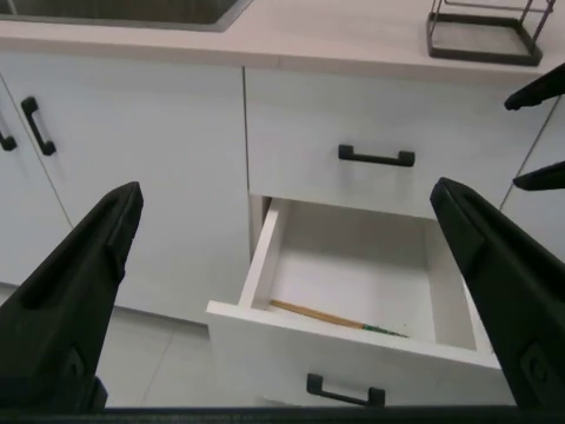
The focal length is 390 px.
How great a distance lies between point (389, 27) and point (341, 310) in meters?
0.45

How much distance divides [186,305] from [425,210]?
22.14 inches

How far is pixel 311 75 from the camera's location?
0.49m

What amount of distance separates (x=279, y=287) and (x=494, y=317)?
2.018 feet

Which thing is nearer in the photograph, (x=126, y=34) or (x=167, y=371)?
(x=126, y=34)

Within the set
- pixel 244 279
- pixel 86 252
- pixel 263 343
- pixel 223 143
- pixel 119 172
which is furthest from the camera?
pixel 244 279

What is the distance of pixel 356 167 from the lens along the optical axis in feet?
1.86

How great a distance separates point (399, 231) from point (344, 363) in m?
0.40

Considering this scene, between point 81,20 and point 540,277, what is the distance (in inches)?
26.35

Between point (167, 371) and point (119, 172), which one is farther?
point (167, 371)

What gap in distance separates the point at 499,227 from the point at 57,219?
834 mm

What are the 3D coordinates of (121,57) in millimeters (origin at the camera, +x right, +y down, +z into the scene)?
(-211, -202, 498)

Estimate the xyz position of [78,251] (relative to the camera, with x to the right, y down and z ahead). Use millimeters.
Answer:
(-52, 10, 95)

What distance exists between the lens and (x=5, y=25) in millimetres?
554

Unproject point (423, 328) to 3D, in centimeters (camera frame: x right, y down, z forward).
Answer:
(23.5, 19.6, 66.2)

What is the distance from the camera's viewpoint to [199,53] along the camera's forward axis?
0.48 m

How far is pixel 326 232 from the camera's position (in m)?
0.81

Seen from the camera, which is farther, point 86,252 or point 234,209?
point 234,209

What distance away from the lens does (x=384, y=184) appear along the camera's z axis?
0.58m

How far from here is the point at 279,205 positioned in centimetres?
65.9

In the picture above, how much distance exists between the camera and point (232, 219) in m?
0.67

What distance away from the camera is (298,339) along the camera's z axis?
18.49 inches

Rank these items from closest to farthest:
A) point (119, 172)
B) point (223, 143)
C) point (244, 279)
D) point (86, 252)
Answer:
point (86, 252) < point (223, 143) < point (119, 172) < point (244, 279)
